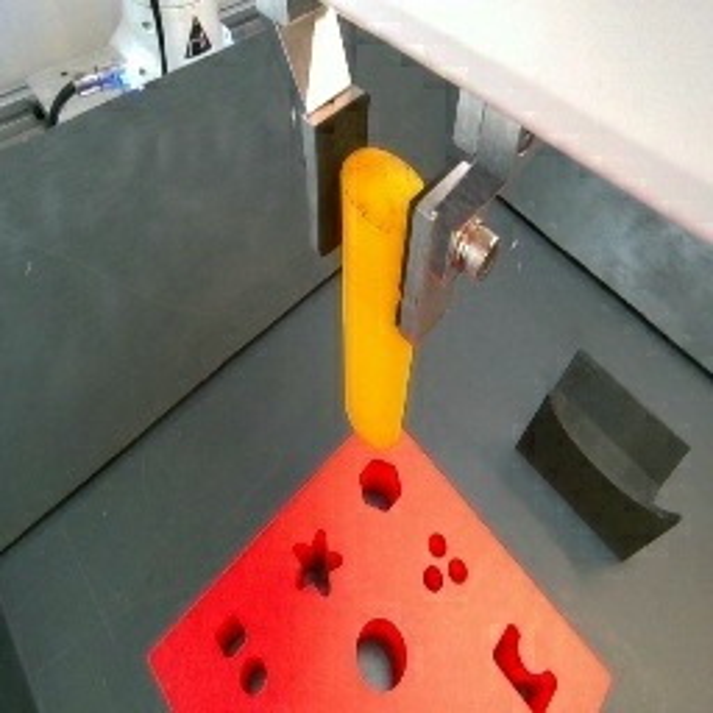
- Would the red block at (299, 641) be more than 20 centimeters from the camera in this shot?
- Yep
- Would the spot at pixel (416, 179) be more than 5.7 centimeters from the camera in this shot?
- Yep
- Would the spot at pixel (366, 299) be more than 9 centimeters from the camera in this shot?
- Yep
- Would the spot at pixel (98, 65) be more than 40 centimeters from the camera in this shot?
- Yep
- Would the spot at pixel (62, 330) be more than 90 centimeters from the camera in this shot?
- Nope
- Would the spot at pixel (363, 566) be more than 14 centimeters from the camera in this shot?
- Yep
